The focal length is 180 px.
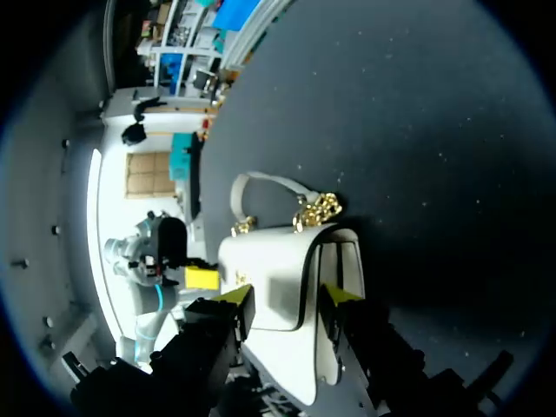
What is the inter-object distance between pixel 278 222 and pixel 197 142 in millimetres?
1382

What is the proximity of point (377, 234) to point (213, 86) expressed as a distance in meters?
2.24

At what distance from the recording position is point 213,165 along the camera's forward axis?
48.3 cm

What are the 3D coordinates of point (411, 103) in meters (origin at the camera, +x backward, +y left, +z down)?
(-0.076, -0.074, -0.067)

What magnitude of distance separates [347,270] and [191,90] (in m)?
3.73

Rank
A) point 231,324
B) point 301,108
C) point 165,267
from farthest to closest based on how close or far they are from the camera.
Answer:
point 165,267
point 301,108
point 231,324

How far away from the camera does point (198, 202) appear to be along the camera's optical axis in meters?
1.25

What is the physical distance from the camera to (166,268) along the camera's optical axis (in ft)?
0.75

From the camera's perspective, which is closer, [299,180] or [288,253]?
[288,253]

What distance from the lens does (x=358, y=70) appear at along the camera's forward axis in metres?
0.10

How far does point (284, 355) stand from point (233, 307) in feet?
0.20

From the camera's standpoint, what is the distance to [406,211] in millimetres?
90

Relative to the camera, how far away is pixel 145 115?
2166mm

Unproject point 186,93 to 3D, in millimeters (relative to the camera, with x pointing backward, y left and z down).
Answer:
(-2462, 1858, -2258)

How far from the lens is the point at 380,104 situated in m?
0.09

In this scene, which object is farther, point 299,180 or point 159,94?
point 159,94

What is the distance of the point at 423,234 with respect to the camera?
81 millimetres
